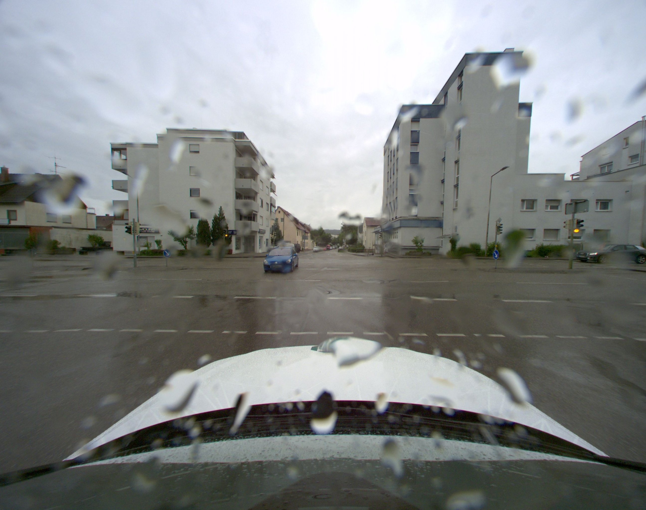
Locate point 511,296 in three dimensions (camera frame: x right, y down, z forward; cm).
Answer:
(626, 146, 823)

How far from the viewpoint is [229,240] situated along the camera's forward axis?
97.2 feet

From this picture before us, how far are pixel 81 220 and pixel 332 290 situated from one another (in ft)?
157

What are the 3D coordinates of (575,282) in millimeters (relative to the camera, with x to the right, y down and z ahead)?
(11108, 1294, 10835)

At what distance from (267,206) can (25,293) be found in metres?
35.2

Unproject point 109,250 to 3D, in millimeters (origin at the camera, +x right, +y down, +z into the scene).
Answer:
(-32097, -491, 35530)

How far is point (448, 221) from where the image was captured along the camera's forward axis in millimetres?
30101

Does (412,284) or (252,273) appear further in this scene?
(252,273)

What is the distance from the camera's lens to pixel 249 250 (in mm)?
35935

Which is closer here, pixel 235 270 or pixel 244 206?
pixel 235 270

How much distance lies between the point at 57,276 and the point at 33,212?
2909cm

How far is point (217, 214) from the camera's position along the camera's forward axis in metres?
29.4

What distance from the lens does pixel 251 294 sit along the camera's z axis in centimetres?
880

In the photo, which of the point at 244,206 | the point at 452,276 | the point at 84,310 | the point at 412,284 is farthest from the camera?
the point at 244,206

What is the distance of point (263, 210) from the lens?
38.9 meters

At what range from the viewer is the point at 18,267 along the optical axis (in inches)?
696

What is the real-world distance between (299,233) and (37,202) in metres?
47.1

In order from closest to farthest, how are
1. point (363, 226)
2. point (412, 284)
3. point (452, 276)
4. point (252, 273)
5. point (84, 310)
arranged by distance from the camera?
point (84, 310)
point (412, 284)
point (452, 276)
point (252, 273)
point (363, 226)

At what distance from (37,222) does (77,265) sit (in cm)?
2229

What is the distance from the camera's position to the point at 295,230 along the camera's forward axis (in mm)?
61845

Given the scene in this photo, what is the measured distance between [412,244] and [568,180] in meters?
17.6

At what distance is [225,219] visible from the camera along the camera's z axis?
30322 millimetres

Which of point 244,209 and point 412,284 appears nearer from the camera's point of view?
point 412,284
